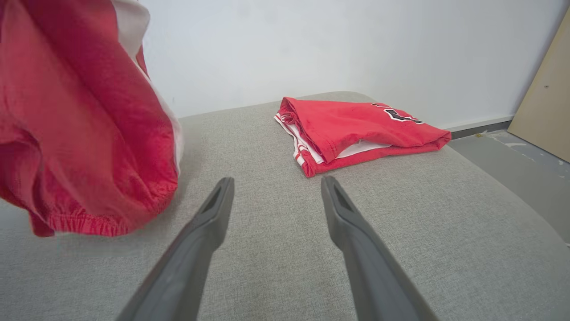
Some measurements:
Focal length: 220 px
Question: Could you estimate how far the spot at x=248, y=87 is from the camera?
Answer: It's about 621 mm away.

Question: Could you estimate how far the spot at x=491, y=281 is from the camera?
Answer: It's about 166 mm away.

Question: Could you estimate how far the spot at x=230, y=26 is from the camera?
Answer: It's about 531 mm away.

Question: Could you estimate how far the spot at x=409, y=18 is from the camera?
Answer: It's about 595 mm away.

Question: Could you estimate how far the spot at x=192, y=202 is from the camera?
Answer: It's about 247 mm away.

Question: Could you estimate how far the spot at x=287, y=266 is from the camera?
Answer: It's about 188 mm away.

